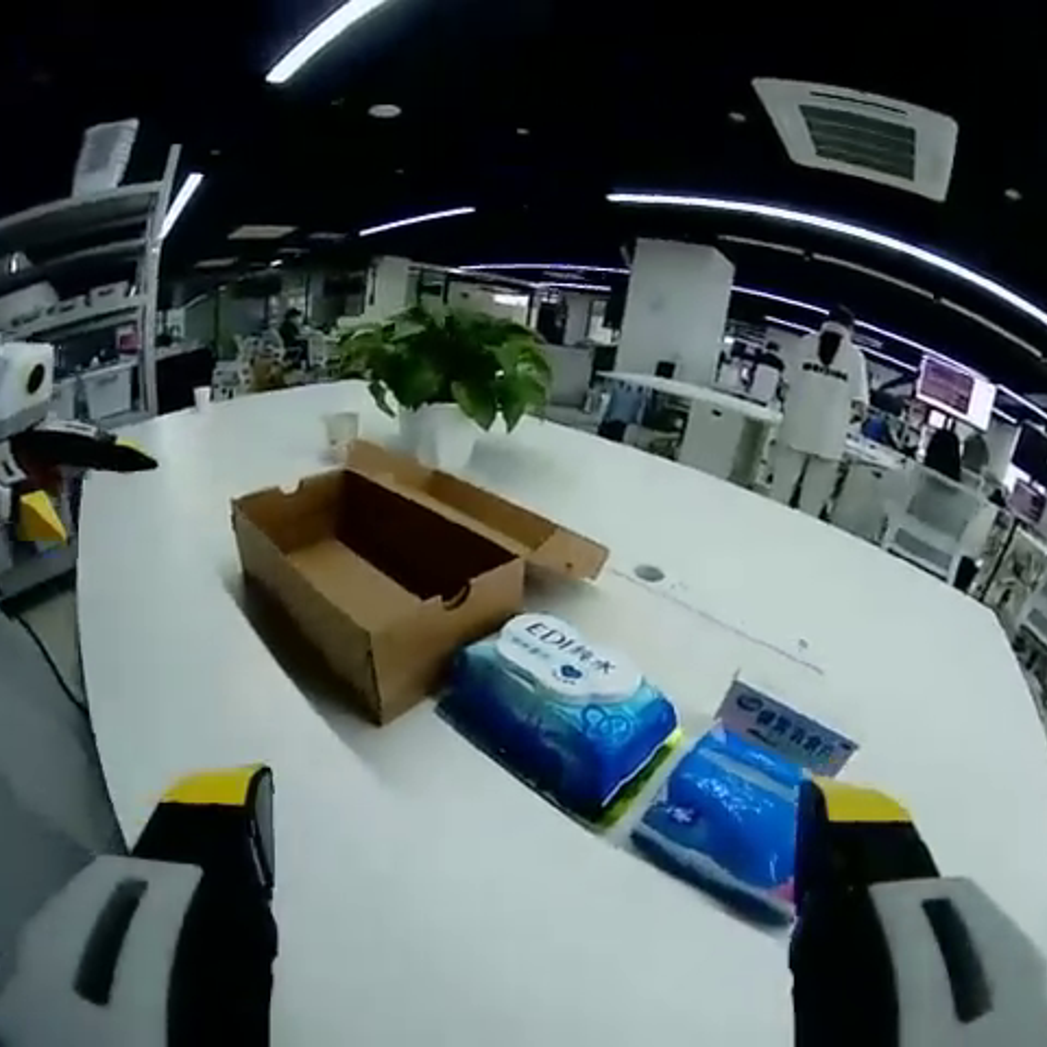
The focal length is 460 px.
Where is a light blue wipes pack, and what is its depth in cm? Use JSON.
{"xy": [546, 699], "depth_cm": 28.0}
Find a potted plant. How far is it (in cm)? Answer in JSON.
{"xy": [459, 369], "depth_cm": 69.8}
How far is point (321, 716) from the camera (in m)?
0.31
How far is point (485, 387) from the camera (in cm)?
72.8
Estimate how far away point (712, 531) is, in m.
0.73
